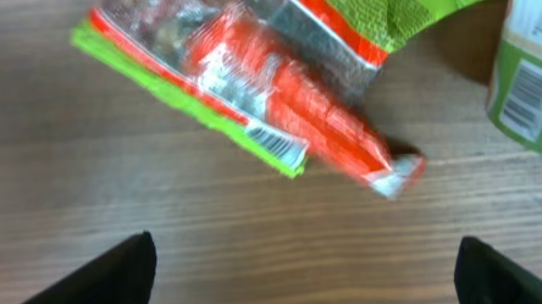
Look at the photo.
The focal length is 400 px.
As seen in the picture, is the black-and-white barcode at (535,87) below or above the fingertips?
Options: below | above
above
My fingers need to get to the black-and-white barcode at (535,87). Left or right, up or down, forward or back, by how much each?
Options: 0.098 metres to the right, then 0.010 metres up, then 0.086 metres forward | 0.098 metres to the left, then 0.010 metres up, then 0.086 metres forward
0.098 metres to the right, then 0.010 metres up, then 0.086 metres forward
